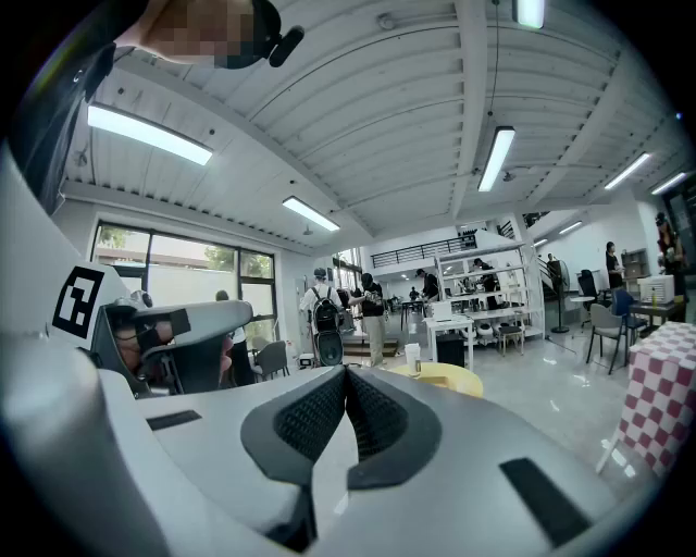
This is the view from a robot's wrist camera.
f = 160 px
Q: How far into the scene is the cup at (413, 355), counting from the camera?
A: 0.87 metres
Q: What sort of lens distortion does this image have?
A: Strong fisheye distortion, dark corners
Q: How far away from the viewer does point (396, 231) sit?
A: 3.79 metres
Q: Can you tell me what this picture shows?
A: A wide fisheye view from a gripper looks across a bright white workshop-like room with several people, tables, chairs and shelves.
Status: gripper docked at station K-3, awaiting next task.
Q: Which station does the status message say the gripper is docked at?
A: The gripper is docked at station K-3.
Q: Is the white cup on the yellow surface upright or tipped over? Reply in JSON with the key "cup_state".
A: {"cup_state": "upright"}
